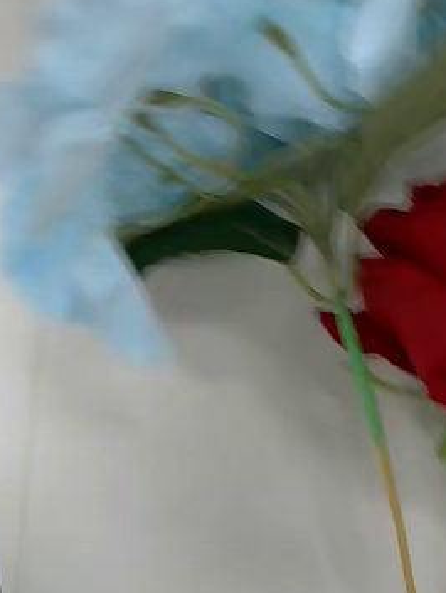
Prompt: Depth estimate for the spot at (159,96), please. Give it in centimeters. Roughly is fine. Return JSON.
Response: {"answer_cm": 15}

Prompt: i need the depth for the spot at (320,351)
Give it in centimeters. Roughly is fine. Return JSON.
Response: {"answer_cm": 24}

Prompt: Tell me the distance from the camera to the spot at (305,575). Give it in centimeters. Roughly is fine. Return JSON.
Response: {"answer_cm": 24}

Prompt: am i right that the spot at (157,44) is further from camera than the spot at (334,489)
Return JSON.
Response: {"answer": false}

